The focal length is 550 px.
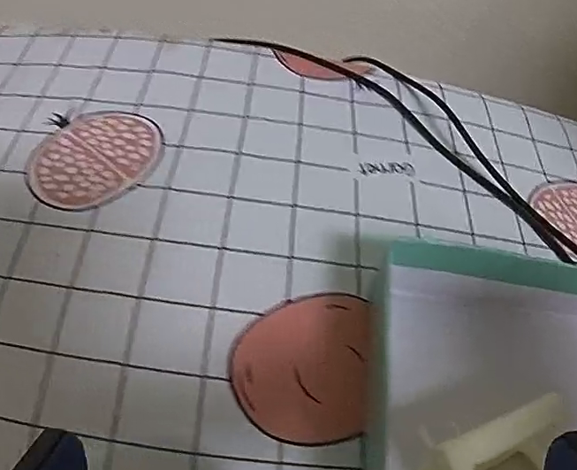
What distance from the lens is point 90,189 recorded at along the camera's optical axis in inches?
9.29

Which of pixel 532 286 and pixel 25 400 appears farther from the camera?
pixel 532 286

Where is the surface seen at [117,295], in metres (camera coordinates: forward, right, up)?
(0.205, -0.067, -0.023)

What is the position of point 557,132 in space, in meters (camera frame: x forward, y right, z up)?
(0.321, 0.174, 0.070)

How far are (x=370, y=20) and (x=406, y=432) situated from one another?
0.30 metres

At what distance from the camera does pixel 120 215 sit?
0.753 ft

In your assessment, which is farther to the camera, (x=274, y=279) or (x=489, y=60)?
(x=489, y=60)

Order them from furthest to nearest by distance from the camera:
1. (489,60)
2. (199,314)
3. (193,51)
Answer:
(489,60), (193,51), (199,314)

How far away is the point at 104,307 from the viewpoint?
0.20m

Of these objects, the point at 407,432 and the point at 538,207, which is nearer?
the point at 407,432

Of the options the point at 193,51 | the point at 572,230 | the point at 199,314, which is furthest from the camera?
the point at 193,51

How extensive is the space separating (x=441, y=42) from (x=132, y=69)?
0.23m

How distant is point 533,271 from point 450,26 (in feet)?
0.77

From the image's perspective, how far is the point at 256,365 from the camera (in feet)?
0.64

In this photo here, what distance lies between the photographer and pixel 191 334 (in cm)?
19.9

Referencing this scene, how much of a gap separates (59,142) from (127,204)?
2.31 inches

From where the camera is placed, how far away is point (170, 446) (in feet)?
0.56

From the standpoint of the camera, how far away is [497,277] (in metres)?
0.21

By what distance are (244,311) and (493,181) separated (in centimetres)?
15.9

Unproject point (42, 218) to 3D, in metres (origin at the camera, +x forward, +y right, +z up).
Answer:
(0.223, -0.108, 0.009)

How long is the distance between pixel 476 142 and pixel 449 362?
149 millimetres

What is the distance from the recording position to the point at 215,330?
20.1 cm

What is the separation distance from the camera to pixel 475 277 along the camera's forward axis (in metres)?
0.21
